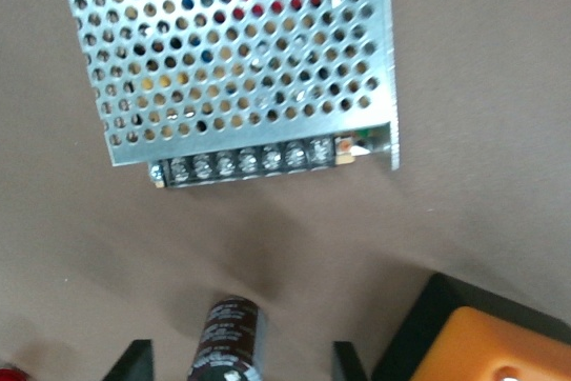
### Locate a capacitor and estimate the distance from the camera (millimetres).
(229, 355), 154 mm

